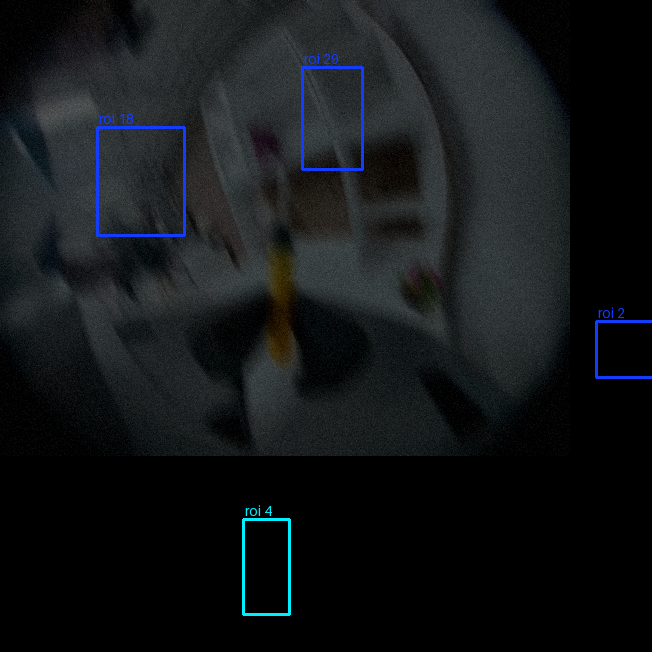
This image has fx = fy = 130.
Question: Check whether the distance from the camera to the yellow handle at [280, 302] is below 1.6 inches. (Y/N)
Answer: N

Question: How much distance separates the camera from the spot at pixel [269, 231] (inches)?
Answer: 41.4

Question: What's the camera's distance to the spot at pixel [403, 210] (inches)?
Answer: 13.0

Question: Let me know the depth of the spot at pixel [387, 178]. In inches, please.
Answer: 21.2

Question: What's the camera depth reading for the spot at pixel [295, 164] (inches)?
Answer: 25.1

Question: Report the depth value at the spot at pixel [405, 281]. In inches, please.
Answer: 10.7

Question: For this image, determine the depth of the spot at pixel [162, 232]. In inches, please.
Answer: 95.1

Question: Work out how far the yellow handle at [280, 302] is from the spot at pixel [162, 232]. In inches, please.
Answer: 144.1

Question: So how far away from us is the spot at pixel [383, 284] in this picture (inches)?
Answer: 15.7

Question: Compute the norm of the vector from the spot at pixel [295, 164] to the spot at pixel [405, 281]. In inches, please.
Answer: 25.7

